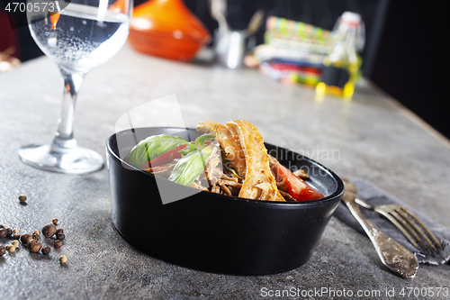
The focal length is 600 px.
[INFO] the breaded chicken piece near (255, 163) z-depth: 39.3 cm
[INFO] the metal fork near (406, 224) z-depth: 48.0 cm
[INFO] the tomato slice near (296, 185) z-depth: 42.2 cm
